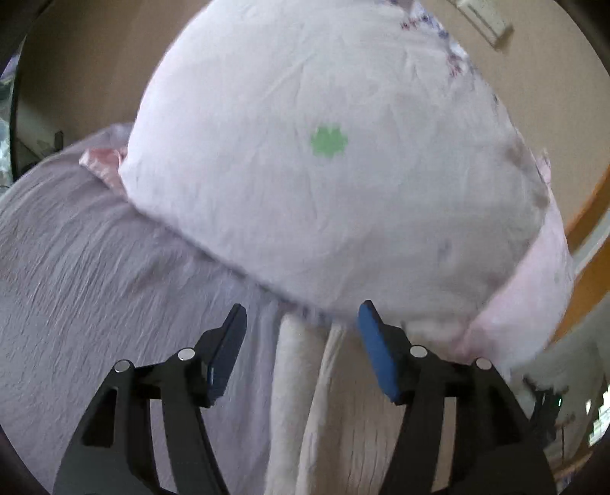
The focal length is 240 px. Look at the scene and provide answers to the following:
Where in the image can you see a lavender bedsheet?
[95, 274]

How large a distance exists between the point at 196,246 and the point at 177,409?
0.167 metres

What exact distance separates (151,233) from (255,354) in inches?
5.31

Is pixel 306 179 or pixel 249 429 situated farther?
pixel 306 179

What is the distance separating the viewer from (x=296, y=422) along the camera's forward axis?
0.455 feet

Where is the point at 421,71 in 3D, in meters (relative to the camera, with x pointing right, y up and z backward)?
(0.109, 0.167, -0.148)

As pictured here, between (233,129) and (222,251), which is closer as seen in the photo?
(233,129)

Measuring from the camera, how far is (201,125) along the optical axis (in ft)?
0.559

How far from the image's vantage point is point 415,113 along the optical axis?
16.0cm

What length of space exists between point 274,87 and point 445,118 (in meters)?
0.154

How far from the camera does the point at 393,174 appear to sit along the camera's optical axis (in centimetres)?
17.9

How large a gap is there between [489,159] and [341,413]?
282mm

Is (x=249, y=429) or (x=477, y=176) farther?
(x=477, y=176)

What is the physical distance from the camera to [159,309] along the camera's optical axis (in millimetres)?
143

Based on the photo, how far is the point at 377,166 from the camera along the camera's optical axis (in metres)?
0.176

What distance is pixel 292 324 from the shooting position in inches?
7.84

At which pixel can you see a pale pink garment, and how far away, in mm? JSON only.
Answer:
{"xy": [323, 159], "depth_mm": 175}

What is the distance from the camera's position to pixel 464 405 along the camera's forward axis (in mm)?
53

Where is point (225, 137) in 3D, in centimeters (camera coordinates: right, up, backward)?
(-6.4, 9.7, -17.3)
